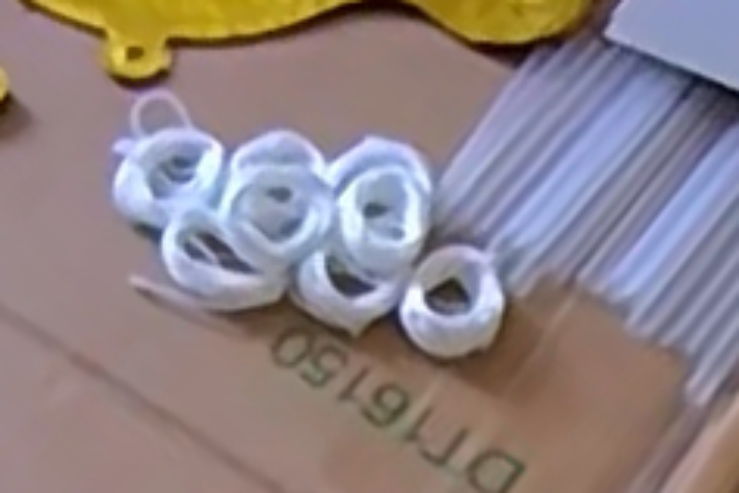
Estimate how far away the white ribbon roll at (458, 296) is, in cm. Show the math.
Edges: (452, 243), (452, 362)
Actual size ≈ 2.7 cm
Size in the image = 362 - 243 = 119 px
Focal length ≈ 2030 px
Distance from the camera = focal length · actual size / size in the image = 2030 · 2.7 / 119 = 46.1 cm
